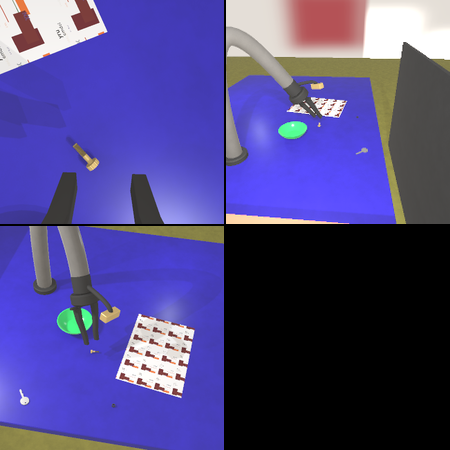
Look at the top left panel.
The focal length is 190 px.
(1) Which side of the fingers is the bolt located at (87, 158) on, and how far over?
Solution: Left: 0.015 m
(2) Along the gripper's pointing direction, how far is the fingertip plane from the bolt located at (87, 158)?
Solution: 0.041 m
